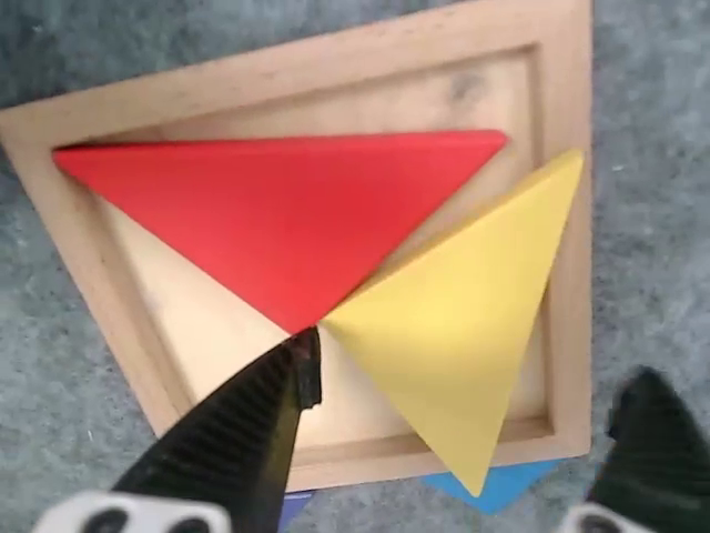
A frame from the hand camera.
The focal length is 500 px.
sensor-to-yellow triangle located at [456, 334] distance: 13 centimeters
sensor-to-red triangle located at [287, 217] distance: 12 centimeters
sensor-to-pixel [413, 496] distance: 17 centimeters
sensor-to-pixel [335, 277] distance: 12 centimeters
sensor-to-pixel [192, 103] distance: 11 centimeters
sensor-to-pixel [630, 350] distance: 15 centimeters
